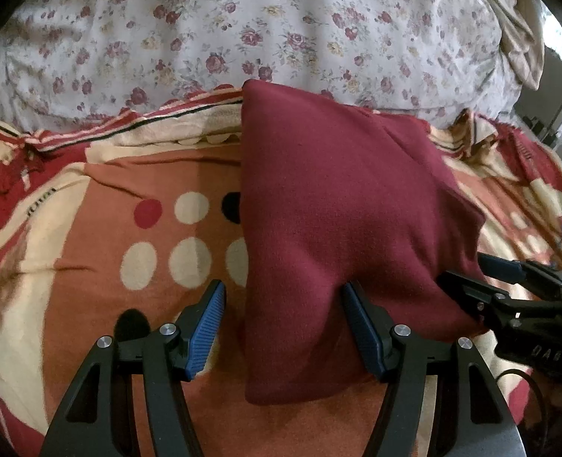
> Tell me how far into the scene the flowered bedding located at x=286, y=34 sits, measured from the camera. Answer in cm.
about 23.1 cm
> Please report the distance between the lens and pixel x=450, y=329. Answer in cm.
about 9.8 cm
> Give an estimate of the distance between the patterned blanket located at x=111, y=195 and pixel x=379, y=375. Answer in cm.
about 23.8 cm
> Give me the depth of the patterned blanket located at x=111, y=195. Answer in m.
about 0.173 m
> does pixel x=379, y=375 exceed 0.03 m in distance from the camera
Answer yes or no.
yes
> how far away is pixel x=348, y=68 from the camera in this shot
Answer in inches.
about 10.5 in
